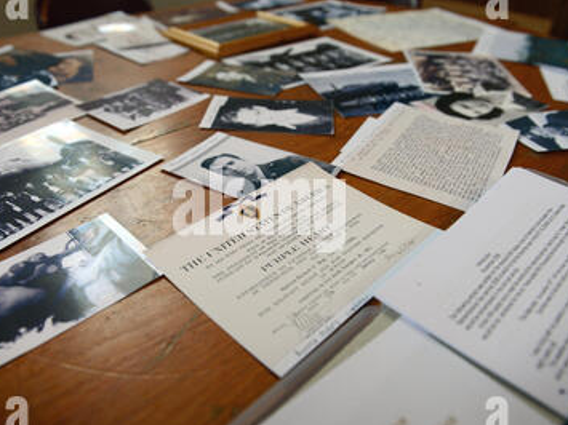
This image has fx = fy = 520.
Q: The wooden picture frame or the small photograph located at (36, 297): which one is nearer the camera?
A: the small photograph
